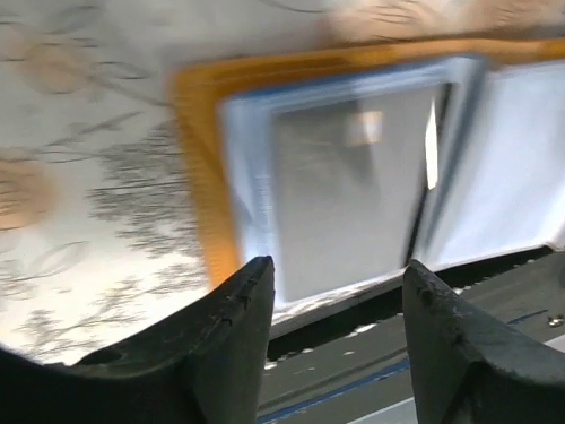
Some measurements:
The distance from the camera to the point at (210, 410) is 8 centimetres.
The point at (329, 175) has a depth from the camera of 15 centimetres.
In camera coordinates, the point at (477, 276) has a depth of 23 centimetres.
